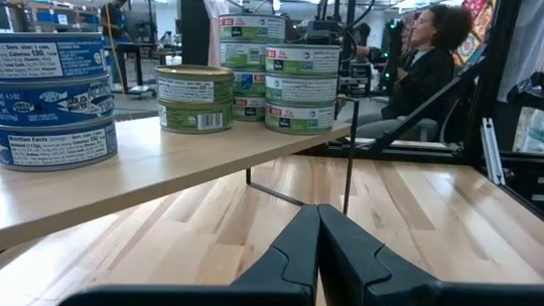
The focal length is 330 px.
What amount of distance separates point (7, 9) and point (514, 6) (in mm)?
4741

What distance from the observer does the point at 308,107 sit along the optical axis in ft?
1.157

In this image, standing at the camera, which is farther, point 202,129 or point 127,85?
point 127,85

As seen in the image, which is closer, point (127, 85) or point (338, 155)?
point (338, 155)

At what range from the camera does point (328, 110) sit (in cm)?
36.8

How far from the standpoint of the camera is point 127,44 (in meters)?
4.819

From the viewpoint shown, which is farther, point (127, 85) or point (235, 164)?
point (127, 85)

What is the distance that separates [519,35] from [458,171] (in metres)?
3.560

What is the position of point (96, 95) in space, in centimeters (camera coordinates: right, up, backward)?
(-13.4, 4.4, -25.8)

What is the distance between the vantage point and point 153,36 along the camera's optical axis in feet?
16.086

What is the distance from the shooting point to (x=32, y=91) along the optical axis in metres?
0.229

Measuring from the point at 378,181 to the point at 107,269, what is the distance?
1.544 feet

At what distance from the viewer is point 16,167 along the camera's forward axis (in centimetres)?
24.3

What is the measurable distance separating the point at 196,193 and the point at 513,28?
710mm

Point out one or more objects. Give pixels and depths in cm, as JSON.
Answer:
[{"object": "seated person", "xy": [429, 61], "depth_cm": 170.2}]

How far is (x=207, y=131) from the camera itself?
0.355 metres

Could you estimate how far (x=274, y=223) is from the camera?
1.523 feet

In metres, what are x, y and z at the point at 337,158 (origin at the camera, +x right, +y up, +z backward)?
(0.153, -0.013, -0.749)
